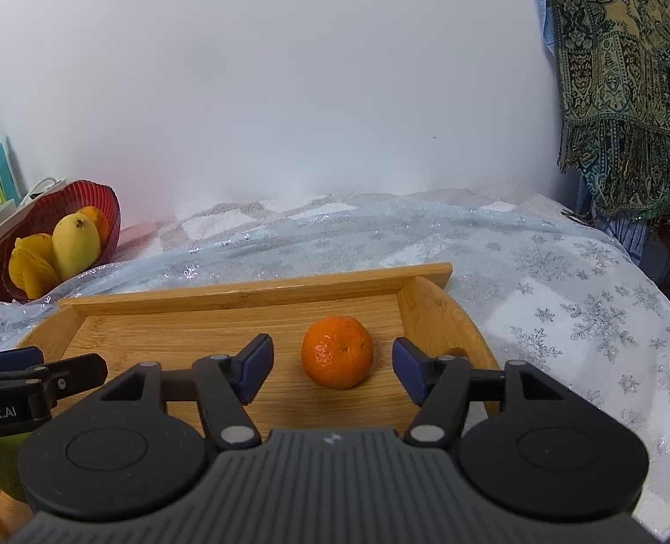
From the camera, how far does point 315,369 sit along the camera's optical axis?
16.5 cm

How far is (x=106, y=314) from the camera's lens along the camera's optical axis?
0.253m

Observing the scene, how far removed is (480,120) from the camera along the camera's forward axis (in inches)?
17.37

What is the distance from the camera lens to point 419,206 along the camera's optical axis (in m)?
0.362

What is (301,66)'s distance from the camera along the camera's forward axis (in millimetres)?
406

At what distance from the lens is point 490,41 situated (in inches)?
14.29

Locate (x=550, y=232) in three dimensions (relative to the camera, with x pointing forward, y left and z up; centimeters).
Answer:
(31.6, -25.0, 4.4)

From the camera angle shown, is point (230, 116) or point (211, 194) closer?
point (230, 116)

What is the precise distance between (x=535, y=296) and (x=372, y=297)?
13.6 centimetres

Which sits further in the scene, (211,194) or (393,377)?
(211,194)

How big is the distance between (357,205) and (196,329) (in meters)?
0.298

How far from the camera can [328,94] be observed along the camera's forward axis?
1.413 ft

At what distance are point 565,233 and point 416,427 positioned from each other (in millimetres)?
364

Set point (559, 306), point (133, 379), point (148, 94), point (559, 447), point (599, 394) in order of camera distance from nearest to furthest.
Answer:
point (559, 447) → point (133, 379) → point (599, 394) → point (559, 306) → point (148, 94)

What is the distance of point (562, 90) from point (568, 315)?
397 millimetres

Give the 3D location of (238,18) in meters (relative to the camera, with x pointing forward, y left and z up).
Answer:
(0.356, 0.143, 0.374)

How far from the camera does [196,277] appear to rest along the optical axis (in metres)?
0.307

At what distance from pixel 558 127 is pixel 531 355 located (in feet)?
1.558

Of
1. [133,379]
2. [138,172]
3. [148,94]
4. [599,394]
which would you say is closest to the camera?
[133,379]

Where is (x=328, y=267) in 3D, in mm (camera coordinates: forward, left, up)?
(300, 6, 4)

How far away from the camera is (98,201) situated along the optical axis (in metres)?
0.379

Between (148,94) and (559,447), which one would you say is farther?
(148,94)

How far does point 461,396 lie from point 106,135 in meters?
0.649
